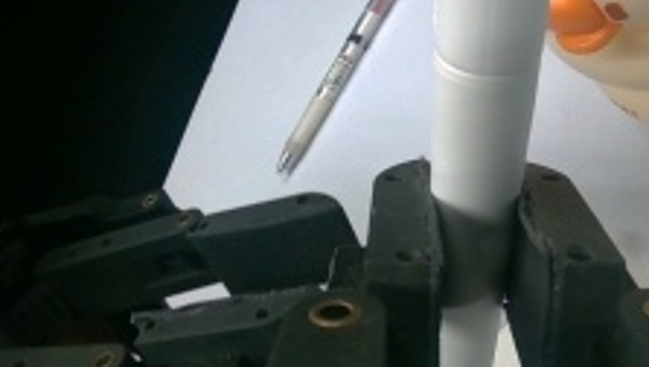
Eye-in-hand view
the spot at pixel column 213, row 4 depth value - 66cm
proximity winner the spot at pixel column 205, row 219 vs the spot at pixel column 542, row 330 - the spot at pixel column 542, row 330
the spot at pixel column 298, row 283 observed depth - 17cm
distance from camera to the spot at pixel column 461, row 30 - 7cm
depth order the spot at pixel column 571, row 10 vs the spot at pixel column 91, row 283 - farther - the spot at pixel column 91, row 283
